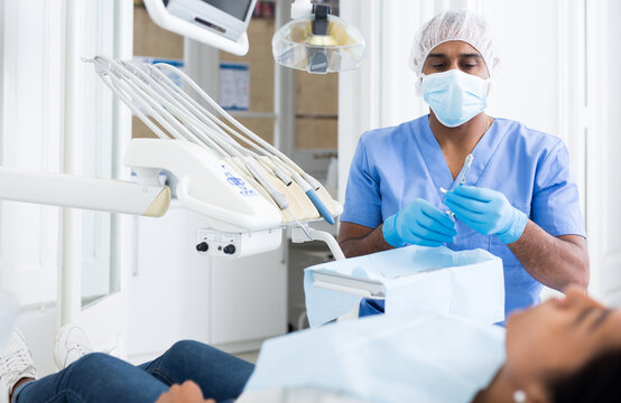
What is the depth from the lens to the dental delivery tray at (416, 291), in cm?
109.1
